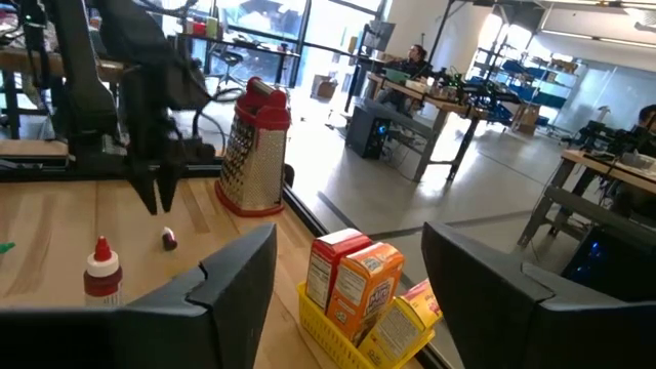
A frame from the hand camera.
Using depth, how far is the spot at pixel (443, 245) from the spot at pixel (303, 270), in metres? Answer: Straight line: 0.479 meters.
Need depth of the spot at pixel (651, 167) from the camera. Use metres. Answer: Roughly 2.301 meters.
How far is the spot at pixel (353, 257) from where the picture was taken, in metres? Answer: That's 0.372 meters.
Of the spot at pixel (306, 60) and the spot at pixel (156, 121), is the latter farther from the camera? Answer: Nope
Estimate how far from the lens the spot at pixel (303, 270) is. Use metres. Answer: I'd estimate 0.548 meters.
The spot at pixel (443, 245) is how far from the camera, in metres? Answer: 0.092 meters, roughly.
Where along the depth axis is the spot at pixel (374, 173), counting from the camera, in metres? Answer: About 3.369 meters.
